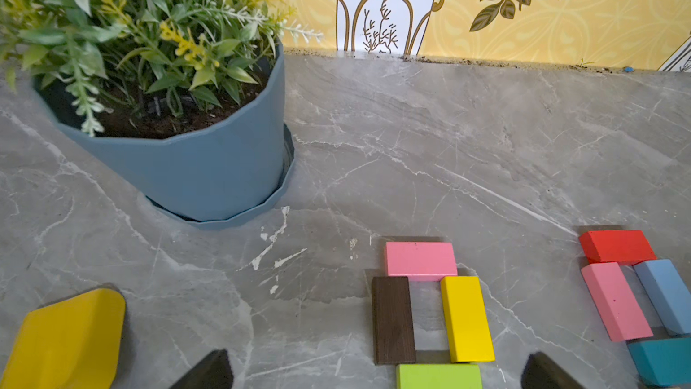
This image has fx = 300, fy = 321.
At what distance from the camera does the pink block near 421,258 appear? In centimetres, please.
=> ~25.8 centimetres
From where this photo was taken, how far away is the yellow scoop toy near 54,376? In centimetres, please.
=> ~17.9 centimetres
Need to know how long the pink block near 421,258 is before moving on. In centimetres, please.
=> ~6.1 centimetres
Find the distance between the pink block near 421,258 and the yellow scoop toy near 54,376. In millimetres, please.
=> ~249 millimetres
